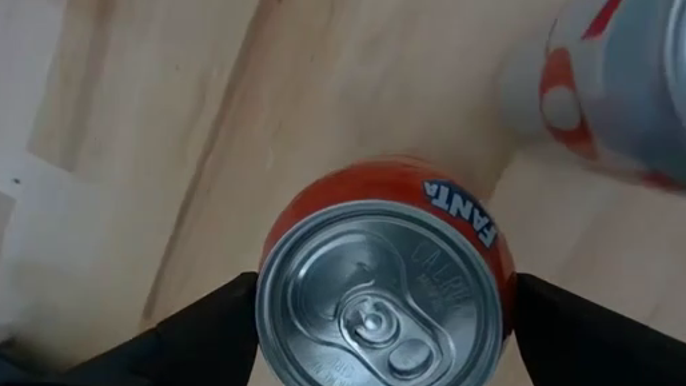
Input: I want to know how far the orange Fanta can at pixel x=379, y=311 is from the camera. (Unit: metres) Round it. Leave out the unit.
Output: 0.09
